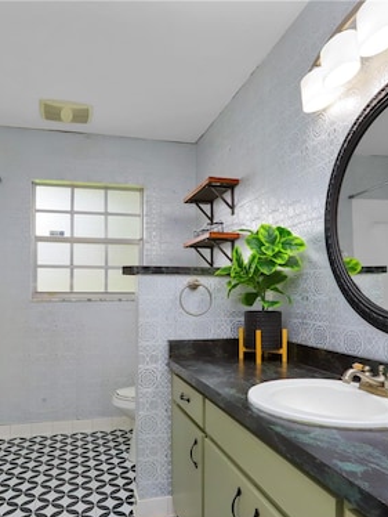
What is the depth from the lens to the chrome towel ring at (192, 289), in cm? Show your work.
Opposite edges: (195, 278), (195, 317)
Actual size across the line of sight ≈ 19.2 cm
Size in pixels = 317 - 278 = 39 px
Focal length ≈ 380 px
Depth = focal length * actual size / size in pixels = 380 * 19.2 / 39 = 187.1 cm
